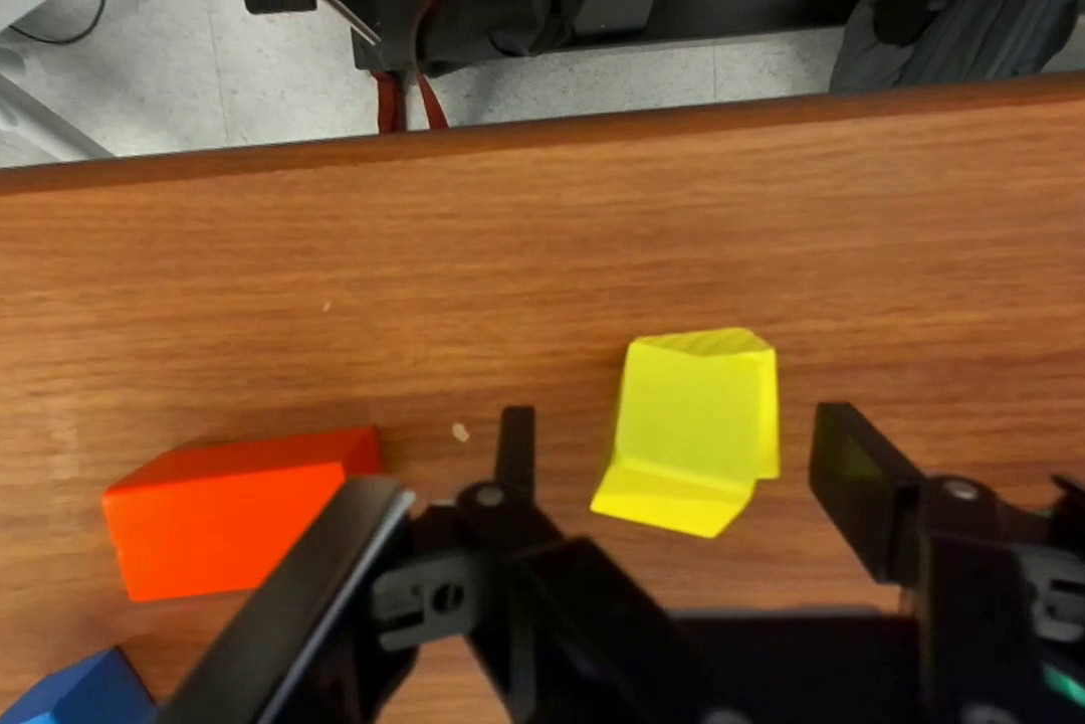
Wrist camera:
The yellow triangular block located at 690,414: how wide? (in centimetres) Round it.
4
distance camera the orange-red block located at 233,519
(in centimetres) Round it.
18
How far apart, point to point, are the orange-red block located at 233,519 and the yellow triangular block located at 690,414? (in centimetres) Round it.
11
i need the depth for the yellow triangular block located at 690,414
(in centimetres) Round it.
17
